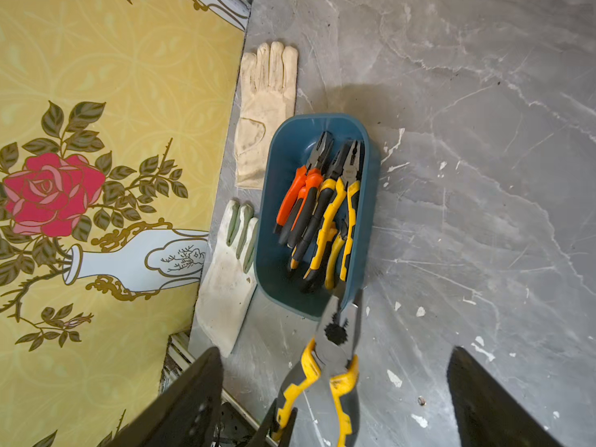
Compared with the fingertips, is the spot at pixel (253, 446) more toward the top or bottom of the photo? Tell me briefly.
The spot at pixel (253, 446) is nearer the bottom of the photo than the fingertips.
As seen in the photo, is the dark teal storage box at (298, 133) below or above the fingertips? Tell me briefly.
The dark teal storage box at (298, 133) appears above the fingertips in the photo.
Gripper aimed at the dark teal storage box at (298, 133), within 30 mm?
No
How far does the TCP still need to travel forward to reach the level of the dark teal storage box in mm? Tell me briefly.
321 mm along the approach axis.
